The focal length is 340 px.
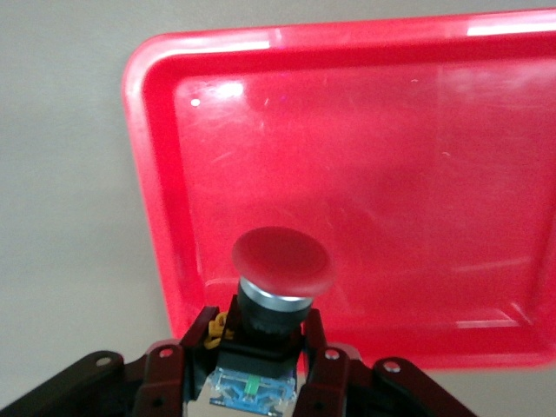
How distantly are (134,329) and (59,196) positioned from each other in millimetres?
137

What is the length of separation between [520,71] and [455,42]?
0.210 feet

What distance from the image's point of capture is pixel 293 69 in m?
0.227

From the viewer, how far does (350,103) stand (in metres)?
0.236

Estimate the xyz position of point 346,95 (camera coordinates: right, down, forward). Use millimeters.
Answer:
(46, -81, 234)

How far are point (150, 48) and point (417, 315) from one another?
11.61 inches

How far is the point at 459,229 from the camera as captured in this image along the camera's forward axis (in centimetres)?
26.8

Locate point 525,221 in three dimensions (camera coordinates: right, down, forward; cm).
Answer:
(19.3, 0.7, 26.3)

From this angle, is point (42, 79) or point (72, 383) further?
point (42, 79)

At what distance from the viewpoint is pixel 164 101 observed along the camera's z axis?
9.01 inches

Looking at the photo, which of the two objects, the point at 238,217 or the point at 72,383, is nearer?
the point at 72,383

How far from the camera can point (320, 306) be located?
0.299 meters

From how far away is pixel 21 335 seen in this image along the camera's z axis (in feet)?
1.049

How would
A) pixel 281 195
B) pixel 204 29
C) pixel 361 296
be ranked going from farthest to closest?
1. pixel 361 296
2. pixel 281 195
3. pixel 204 29

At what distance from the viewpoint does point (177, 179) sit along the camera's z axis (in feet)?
0.820

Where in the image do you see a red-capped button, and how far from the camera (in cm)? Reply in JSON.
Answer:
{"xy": [280, 269], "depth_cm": 12.2}

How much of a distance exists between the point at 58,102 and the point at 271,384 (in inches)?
9.44

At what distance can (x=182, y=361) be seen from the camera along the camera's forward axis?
0.362ft
